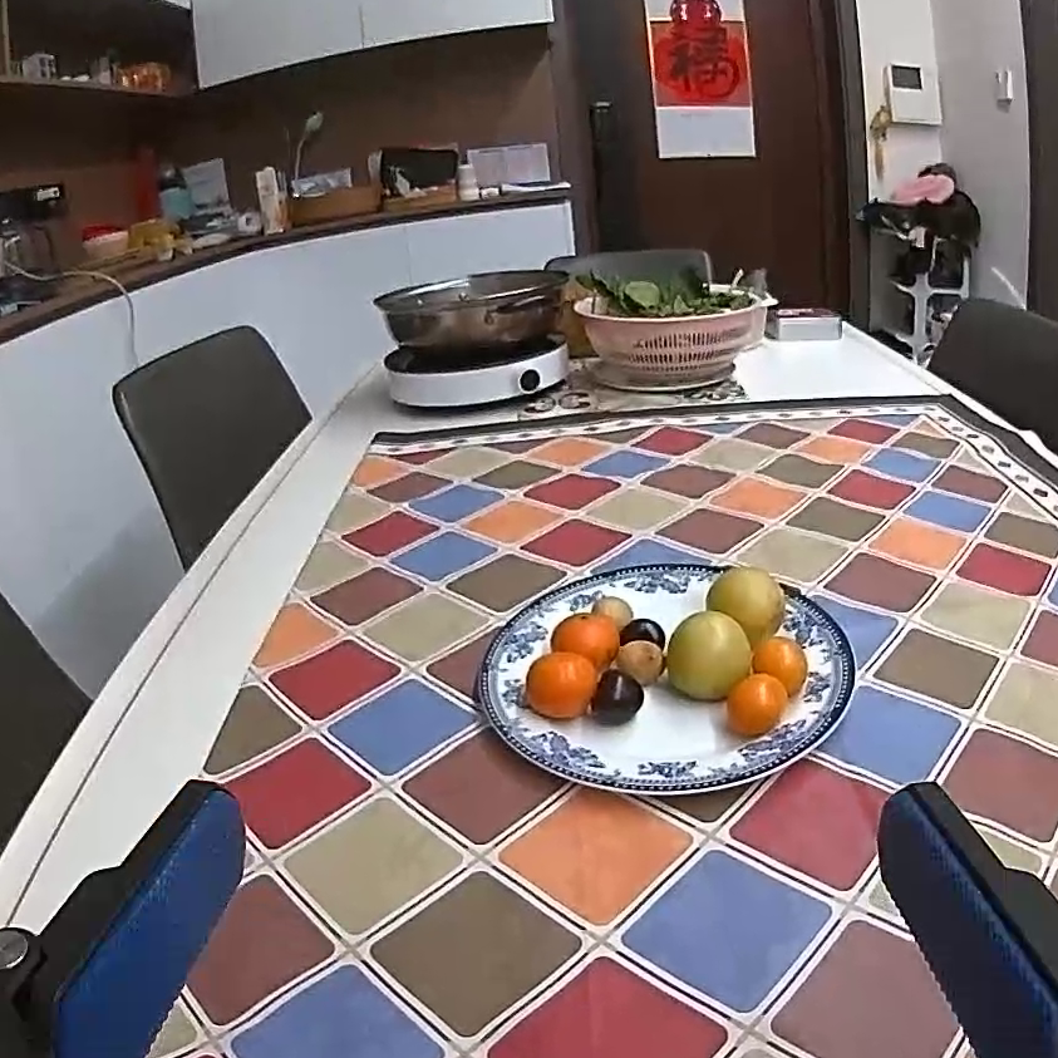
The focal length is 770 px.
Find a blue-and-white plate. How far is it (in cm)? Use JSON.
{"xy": [678, 744], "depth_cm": 39.6}
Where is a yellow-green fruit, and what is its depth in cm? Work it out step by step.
Location: (712, 648)
Endpoints: (709, 611), (709, 700)
Apparent span = 700 - 611 = 89 px
Actual span ≈ 4.9 cm
Distance from the camera = focal length · actual span / apparent span = 770 · 4.9 / 89 = 42.4 cm
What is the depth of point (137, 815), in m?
0.374
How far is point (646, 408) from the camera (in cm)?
91.5
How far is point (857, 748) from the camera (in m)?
0.379
